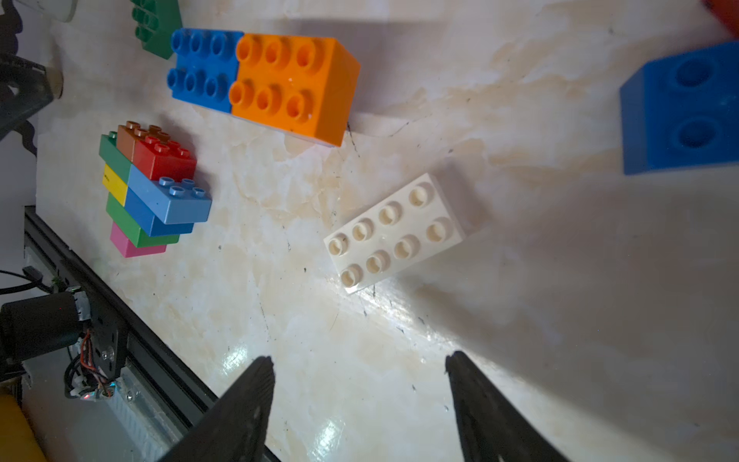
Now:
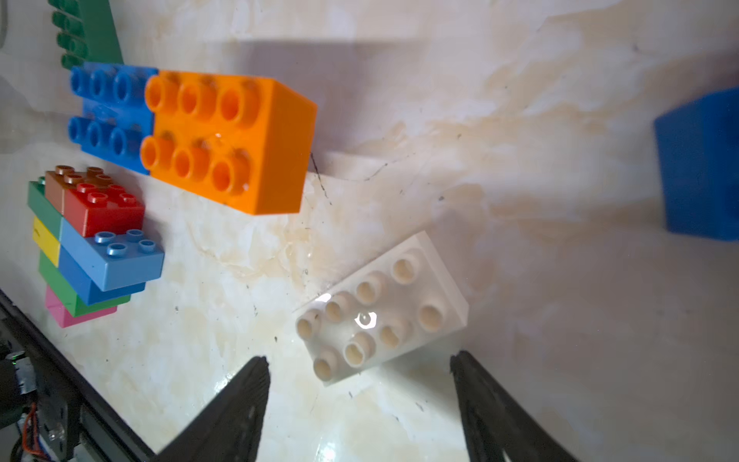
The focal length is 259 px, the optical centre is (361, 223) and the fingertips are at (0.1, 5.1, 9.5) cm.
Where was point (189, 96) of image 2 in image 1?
[271, 50]
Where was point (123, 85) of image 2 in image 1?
[218, 43]
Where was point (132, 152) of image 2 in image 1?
[220, 95]
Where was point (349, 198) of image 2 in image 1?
[375, 151]
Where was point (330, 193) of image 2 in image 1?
[359, 147]
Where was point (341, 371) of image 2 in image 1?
[362, 280]
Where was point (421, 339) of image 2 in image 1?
[427, 252]
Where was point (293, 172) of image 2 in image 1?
[340, 114]
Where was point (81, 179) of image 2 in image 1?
[147, 133]
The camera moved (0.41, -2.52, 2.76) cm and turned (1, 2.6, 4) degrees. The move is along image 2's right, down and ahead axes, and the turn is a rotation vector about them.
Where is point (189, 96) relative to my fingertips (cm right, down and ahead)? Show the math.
Match in image 1: (271, 50)
Lens distortion: small
Corrected for the turn = (271, 50) rotated by (-1, -2.6, -4) degrees = (247, 61)
Parallax in x = 247 - 189 = 58 px
Pixels from centre = 247 - 361 = -114 px
Depth = (focal length · move right - pixels from centre · move ahead) / parallax = (259 · 0.41 - (-114) · 2.76) / 58 = (106.19 - (-314.64)) / 58 = 420.83 / 58 = 7.3 cm
Right of the camera ≈ -4.8 cm
Down from the camera ≈ -3.3 cm
From the fingertips = (right, down, depth) - fingertips = (-4.8, -3.3, 7.3) - (0.1, 5.1, 9.5) = (-4.9, -8.4, -2.2) cm
Would closing now pinch that exact spot? no
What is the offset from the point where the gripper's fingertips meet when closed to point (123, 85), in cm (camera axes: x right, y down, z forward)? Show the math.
Match in image 1: (218, 43)
Lens distortion: small
Corrected for the turn = (218, 43) rotated by (-1, -2.6, -4) degrees = (192, 56)
Parallax in x = 192 - 123 = 69 px
Pixels from centre = 192 - 361 = -169 px
Depth = (focal length · move right - pixels from centre · move ahead) / parallax = (259 · 0.41 - (-169) · 2.76) / 69 = (106.19 - (-466.44)) / 69 = 572.63 / 69 = 8.3 cm
Right of the camera ≈ -7.6 cm
Down from the camera ≈ -4.1 cm
From the fingertips = (right, down, depth) - fingertips = (-7.6, -4.1, 8.3) - (0.1, 5.1, 9.5) = (-7.7, -9.2, -1.2) cm
Would closing now pinch that exact spot? no
